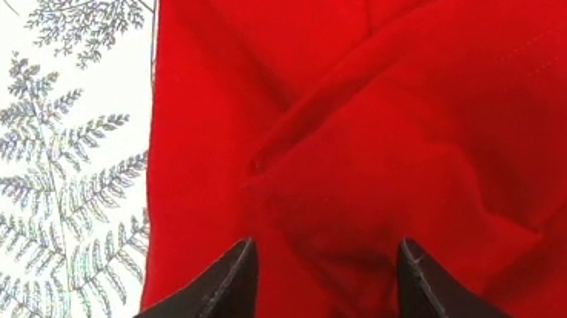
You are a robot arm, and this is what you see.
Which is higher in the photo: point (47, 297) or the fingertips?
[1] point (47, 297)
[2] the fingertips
2

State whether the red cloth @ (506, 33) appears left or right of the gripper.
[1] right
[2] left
1

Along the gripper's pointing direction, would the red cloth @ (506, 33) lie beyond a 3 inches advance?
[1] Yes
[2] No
2

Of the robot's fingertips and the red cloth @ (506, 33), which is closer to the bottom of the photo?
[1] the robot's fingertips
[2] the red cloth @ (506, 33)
1

